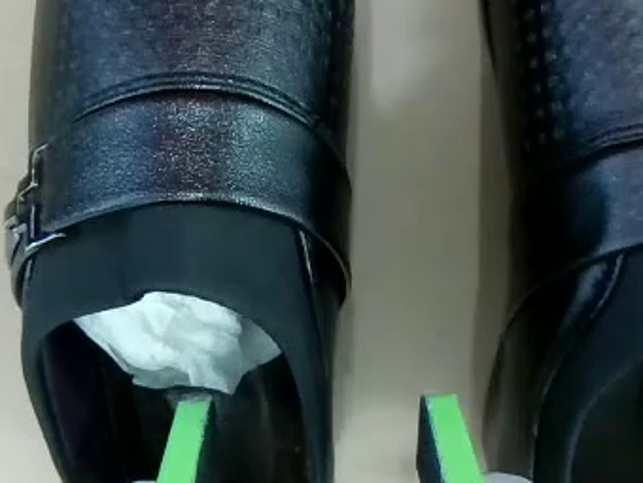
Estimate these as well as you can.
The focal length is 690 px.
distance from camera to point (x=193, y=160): 4.9 in
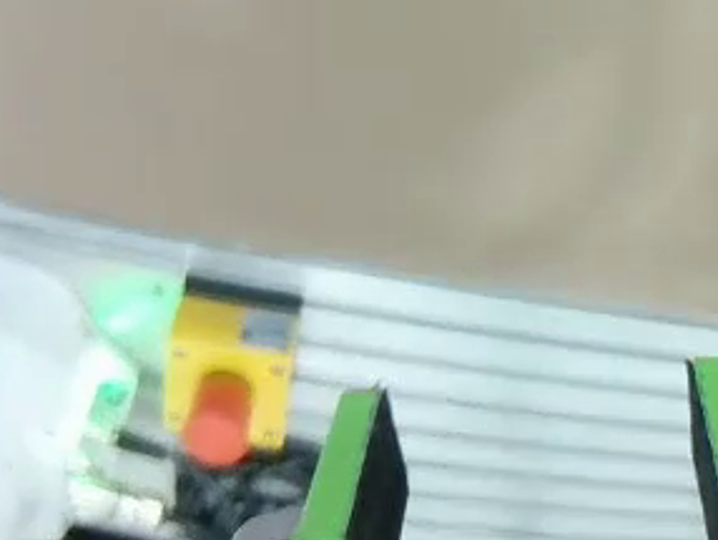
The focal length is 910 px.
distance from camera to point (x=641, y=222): 14.5 in
